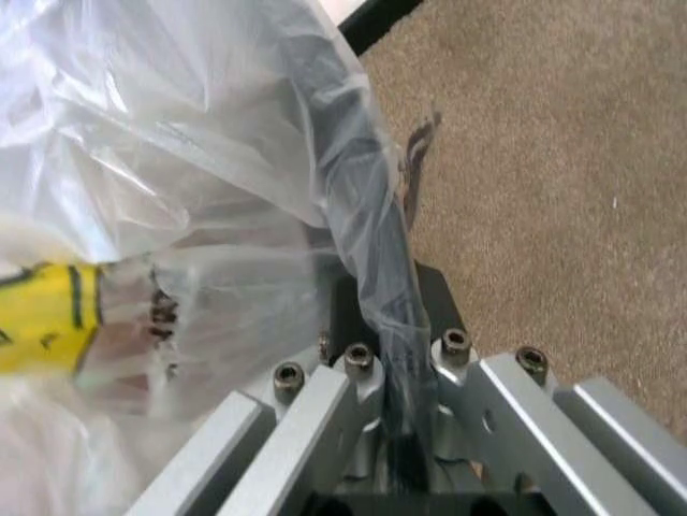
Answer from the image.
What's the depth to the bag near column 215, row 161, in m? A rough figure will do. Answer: 0.14 m
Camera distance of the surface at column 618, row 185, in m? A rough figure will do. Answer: 0.34 m
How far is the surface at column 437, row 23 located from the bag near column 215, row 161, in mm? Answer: 408 mm
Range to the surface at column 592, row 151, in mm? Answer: 352 mm
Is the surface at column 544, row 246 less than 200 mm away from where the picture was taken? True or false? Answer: false
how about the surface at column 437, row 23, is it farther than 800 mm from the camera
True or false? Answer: false
